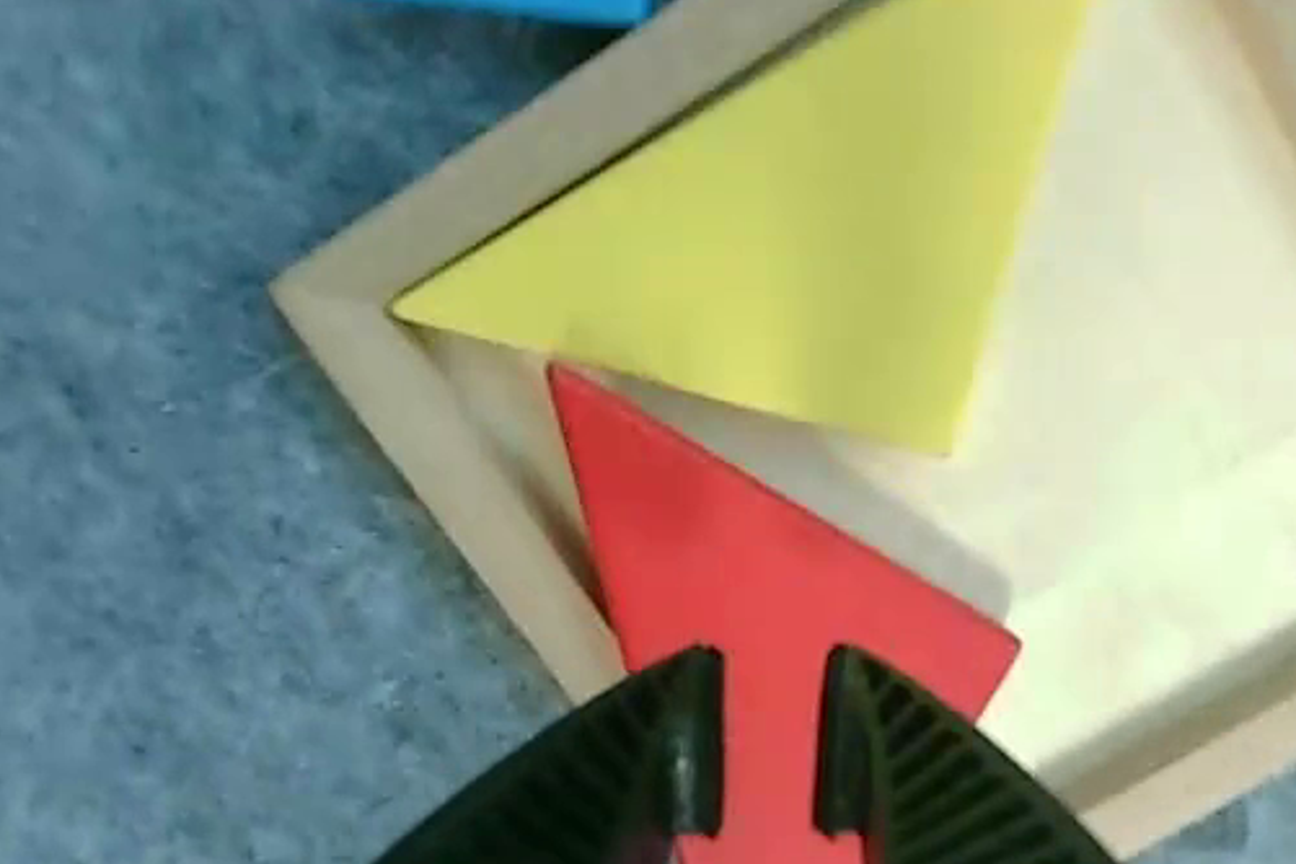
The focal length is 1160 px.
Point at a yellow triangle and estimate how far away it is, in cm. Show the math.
Location: (818, 254)
Edges: (749, 79), (962, 418)
Apparent size = √((962 - 749)² + (418 - 79)²) = 400 px
True size ≈ 4.6 cm
Depth = focal length · true size / apparent size = 1160 · 4.6 / 400 = 13.3 cm
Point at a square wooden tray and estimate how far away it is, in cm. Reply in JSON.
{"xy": [691, 68], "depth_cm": 13.0}
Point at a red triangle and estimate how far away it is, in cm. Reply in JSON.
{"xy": [782, 616], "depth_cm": 14.1}
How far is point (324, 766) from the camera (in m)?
0.158
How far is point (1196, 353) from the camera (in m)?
0.147
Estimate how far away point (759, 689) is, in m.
0.141
